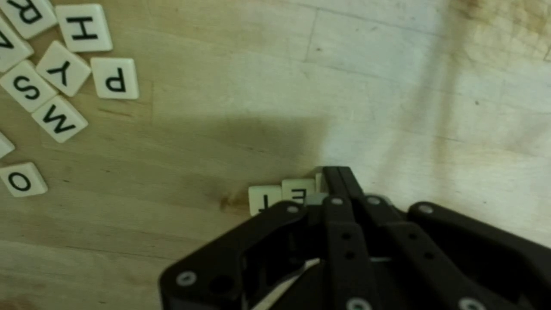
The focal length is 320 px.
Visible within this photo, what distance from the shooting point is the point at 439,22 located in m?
0.141

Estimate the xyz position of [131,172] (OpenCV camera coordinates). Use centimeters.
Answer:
(-8.1, 0.9, 17.4)

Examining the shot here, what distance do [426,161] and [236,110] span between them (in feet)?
0.348

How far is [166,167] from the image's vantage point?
0.173m

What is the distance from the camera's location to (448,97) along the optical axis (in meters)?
0.156

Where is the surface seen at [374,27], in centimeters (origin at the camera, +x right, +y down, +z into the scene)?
(4.3, -5.8, 14.1)

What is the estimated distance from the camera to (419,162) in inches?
6.79

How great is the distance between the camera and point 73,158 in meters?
0.170

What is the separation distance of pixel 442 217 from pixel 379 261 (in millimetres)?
35

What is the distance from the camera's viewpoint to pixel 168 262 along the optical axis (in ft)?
0.670

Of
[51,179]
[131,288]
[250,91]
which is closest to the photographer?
[250,91]

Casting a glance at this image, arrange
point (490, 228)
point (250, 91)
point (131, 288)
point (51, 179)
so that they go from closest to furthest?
point (490, 228)
point (250, 91)
point (51, 179)
point (131, 288)

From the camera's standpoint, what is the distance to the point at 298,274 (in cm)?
12.1

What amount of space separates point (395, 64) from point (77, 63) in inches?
5.75

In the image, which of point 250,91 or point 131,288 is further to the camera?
point 131,288

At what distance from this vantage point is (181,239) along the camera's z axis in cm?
19.5

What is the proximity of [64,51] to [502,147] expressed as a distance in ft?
0.723

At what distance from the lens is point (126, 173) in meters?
0.174

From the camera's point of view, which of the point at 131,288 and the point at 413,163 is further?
the point at 131,288

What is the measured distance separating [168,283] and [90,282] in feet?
0.554

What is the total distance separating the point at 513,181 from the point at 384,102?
0.093 metres

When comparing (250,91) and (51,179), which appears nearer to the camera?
(250,91)

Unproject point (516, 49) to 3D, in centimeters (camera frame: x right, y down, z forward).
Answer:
(11.0, -4.9, 14.6)
